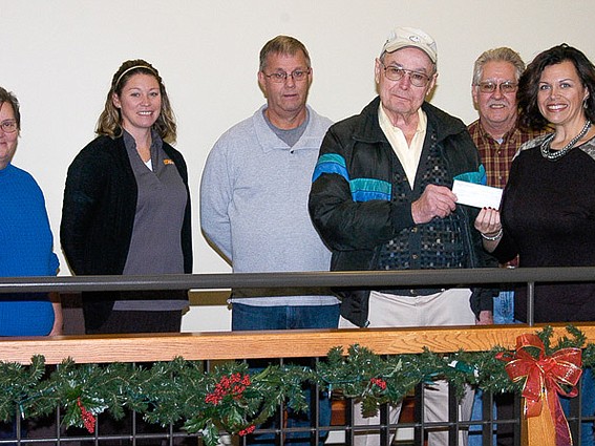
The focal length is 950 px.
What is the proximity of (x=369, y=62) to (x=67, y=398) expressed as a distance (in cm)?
315

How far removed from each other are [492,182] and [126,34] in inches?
83.1

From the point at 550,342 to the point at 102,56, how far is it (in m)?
3.04

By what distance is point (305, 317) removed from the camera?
3926 mm

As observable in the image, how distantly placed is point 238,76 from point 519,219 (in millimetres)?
2203

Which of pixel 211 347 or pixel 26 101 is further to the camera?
pixel 26 101

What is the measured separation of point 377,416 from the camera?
3.19 m

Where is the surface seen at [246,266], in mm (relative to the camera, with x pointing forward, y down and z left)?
(4047, 182, 217)

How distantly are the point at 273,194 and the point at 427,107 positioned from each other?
849 mm

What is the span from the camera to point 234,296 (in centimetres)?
404

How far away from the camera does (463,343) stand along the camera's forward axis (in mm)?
2710

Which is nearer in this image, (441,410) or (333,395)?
(333,395)

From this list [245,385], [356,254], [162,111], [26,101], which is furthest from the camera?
[26,101]

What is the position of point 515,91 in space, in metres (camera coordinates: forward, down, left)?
(4.07, -0.57, -0.94)

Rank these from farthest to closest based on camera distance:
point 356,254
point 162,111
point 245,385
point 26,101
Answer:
point 26,101
point 162,111
point 356,254
point 245,385

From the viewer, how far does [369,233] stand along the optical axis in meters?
3.14

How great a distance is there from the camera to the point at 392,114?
3401mm

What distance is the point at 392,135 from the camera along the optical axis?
3.37m

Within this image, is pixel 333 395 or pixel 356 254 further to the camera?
pixel 356 254

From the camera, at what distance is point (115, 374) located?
8.36 feet

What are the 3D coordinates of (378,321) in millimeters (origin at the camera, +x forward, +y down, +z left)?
(3267, 339, -278)

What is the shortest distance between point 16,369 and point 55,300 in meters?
1.56

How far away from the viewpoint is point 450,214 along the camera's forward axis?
3.29 m
